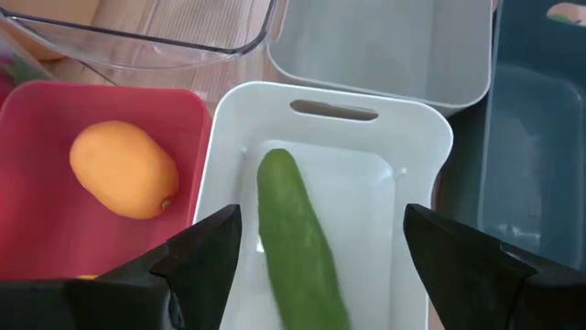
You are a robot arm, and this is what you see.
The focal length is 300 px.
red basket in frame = YES
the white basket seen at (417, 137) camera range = 19 centimetres
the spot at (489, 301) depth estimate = 7 centimetres
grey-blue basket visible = YES
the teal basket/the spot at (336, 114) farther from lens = The teal basket
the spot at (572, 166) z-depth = 25 centimetres
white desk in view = NO
